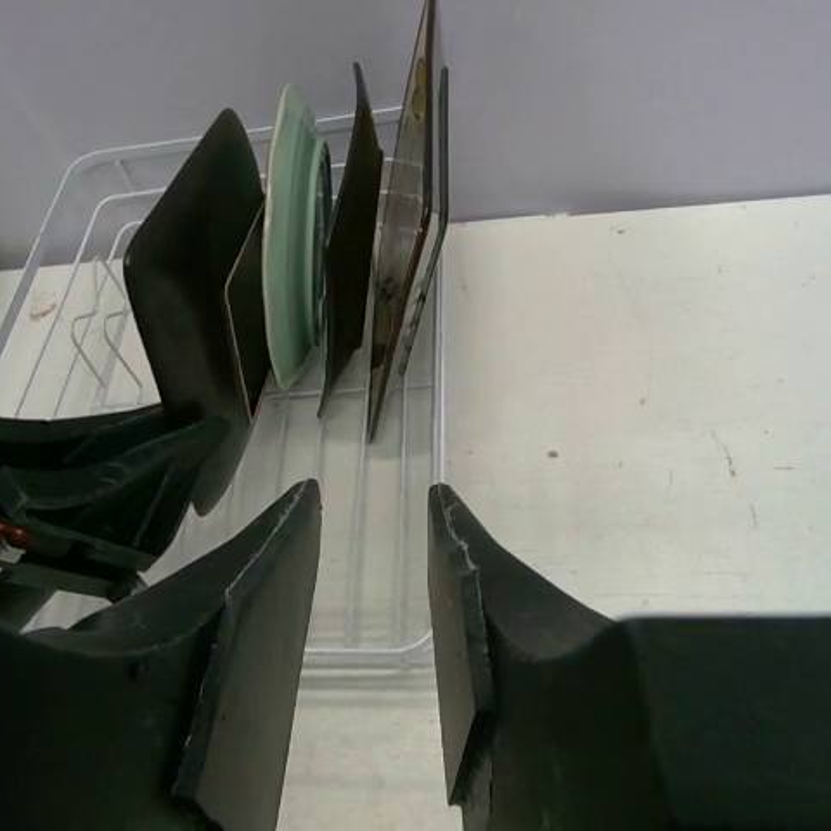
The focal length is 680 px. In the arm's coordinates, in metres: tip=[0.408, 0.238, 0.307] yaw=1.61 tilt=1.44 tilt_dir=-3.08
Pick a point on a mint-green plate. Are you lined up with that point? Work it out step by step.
Mint-green plate: pixel (298, 180)
Spot straight below the gripper: (487, 710)
Error right in the picture ≈ -0.074 m
Error up in the picture ≈ 0.253 m
Picture right, in the arm's axes = (cos(yaw), sin(yaw)) = (cos(1.61), sin(1.61)) = (-0.039, 0.999)
Picture up, in the arm's axes = (-sin(yaw), cos(yaw)) = (-0.999, -0.039)
Move = error right × picture right + error up × picture up = -0.074 × (-0.039, 0.999) + 0.253 × (-0.999, -0.039) = (-0.250, -0.084) m
Goal = tip + move = (0.408, 0.238) + (-0.250, -0.084) = (0.158, 0.154) m
Length of the move = √((-0.250)² + (-0.084)²) = 0.264 m
Lined up (within 0.02 m)? 0.264 ≥ 0.02, so no
